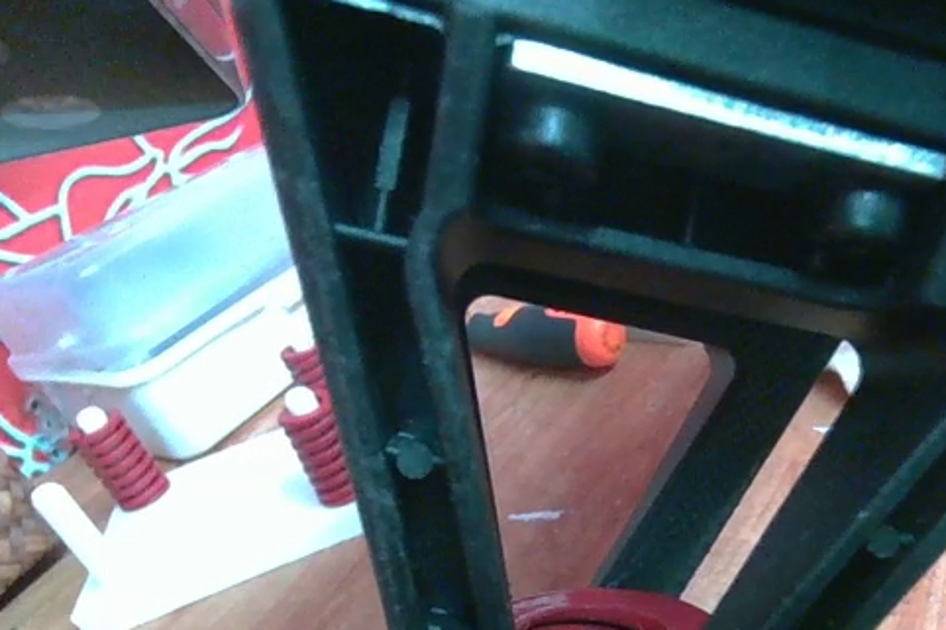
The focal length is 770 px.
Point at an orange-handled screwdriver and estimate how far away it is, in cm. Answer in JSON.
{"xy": [528, 334], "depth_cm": 46.3}
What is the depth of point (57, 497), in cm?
34.4
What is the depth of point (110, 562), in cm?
36.6
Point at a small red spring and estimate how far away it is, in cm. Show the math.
Position in the image: (114, 452)
Endpoints: (98, 430), (151, 501)
Size in the image = sqrt((151 - 98)^2 + (501 - 430)^2) = 89 px
True size ≈ 4.8 cm
Depth = focal length * true size / size in the image = 770 * 4.8 / 89 = 41.5 cm
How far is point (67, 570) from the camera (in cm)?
42.8
